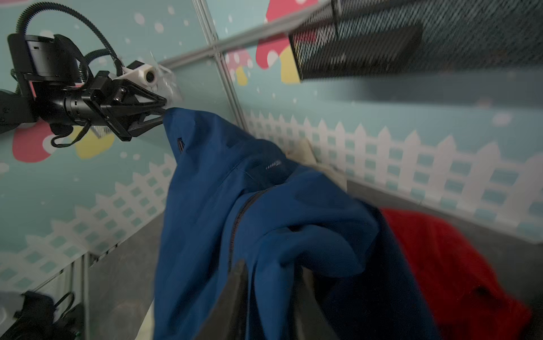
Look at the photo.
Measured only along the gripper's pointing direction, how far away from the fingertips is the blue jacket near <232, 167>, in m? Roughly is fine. In the pointing direction, the distance still to close between the jaws and the blue jacket near <232, 167> is 0.17 m.
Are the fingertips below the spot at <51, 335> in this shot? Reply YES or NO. NO.
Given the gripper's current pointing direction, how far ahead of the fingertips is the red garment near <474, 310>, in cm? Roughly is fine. In the gripper's forward direction, the gap from the tips to the red garment near <474, 310> measures 9 cm.
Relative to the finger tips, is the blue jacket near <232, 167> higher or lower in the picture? In the picture, the blue jacket near <232, 167> appears higher than the finger tips.
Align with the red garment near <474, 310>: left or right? From the hand's current position, the red garment near <474, 310> is to the right.
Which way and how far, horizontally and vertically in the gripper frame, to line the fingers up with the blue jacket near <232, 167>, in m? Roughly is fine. To line the gripper up with the blue jacket near <232, 167> in its own frame, it should move 0.05 m left and 0.03 m down.
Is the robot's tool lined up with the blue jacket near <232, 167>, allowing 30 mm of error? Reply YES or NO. NO.
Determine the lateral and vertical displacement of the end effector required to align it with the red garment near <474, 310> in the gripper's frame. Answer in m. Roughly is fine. Aligning the claw with the red garment near <474, 310> in gripper coordinates takes 0.28 m right and 0.20 m down.
